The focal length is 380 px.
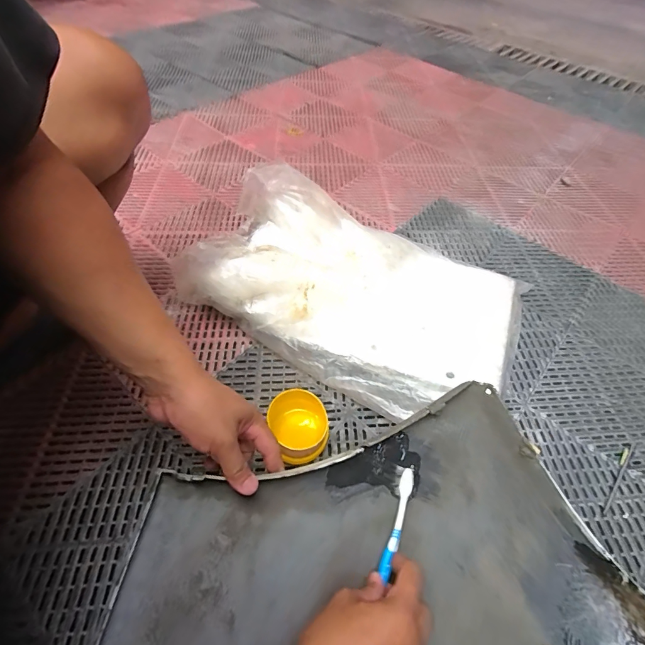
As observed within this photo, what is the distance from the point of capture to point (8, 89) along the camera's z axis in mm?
266

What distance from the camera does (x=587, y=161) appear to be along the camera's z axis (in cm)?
107.7

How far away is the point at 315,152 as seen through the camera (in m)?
1.052

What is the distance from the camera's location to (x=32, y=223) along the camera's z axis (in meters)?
0.307

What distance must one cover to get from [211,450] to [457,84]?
1.581 m

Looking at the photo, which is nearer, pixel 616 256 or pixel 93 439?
pixel 93 439

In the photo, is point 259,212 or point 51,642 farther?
point 259,212

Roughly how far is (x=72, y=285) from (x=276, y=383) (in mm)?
341

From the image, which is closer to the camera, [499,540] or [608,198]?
[499,540]

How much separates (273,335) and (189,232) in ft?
1.191

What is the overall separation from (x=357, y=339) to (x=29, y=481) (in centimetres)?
47.4

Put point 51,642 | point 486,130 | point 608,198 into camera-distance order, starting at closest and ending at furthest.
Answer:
point 51,642 → point 608,198 → point 486,130

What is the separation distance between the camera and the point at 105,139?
42.7cm

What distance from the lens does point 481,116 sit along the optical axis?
1236 millimetres

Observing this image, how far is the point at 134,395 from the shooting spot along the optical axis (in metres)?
0.604

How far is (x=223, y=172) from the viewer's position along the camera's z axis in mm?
989

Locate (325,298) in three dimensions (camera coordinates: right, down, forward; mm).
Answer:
(7, -43, 631)

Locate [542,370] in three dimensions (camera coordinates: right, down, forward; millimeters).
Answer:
(380, 80, 633)

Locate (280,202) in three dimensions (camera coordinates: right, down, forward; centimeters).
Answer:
(-7.8, -23.3, 71.6)

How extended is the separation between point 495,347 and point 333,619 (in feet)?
1.431

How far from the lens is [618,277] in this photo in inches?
30.81

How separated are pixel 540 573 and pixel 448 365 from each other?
0.876 feet

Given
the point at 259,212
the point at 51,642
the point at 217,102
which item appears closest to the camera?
the point at 51,642
